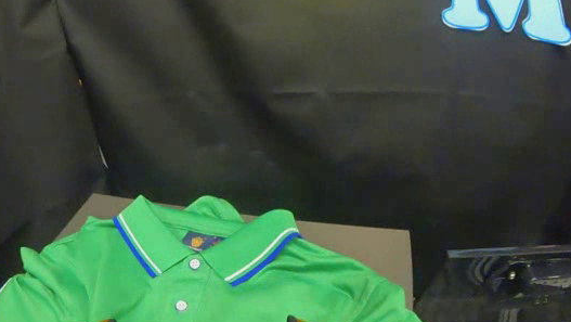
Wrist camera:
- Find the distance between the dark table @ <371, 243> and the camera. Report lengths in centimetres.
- About 33.4 cm.
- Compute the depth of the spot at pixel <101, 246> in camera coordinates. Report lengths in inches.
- About 10.9 in.
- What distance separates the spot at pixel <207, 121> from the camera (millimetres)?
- About 847 mm.
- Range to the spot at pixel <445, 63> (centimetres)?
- About 72.1 cm.
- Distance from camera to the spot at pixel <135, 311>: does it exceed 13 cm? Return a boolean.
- True
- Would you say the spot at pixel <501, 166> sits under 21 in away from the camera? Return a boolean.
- False
